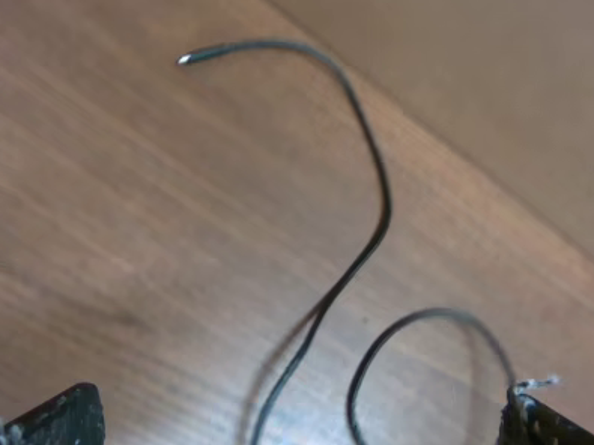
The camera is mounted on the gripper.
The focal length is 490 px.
How far does the camera sit from pixel (331, 248)?
[A] 350 millimeters [B] 566 millimeters
A

Distance, pixel (331, 248) to pixel (322, 146)?
[A] 130 millimeters [B] 50 millimeters [C] 31 millimeters [D] 80 millimeters
D

how far away is pixel (384, 205) from the camera in this shot
[A] 377 millimeters [B] 821 millimeters
A

what depth is pixel (322, 146) at
[A] 375 millimeters [B] 803 millimeters
A

Between pixel (561, 298) and pixel (205, 218), which is nearer the lens?
[A] pixel (561, 298) [B] pixel (205, 218)
B

Would pixel (450, 256) be farther from the viewpoint than pixel (116, 124)?
[A] No [B] Yes
B

How far from pixel (205, 218) is pixel (561, 298)?
[A] 456 millimeters [B] 314 millimeters [C] 662 millimeters
B

what's the real distance pixel (450, 256) to pixel (384, 205)
[A] 68 millimeters [B] 109 millimeters
A

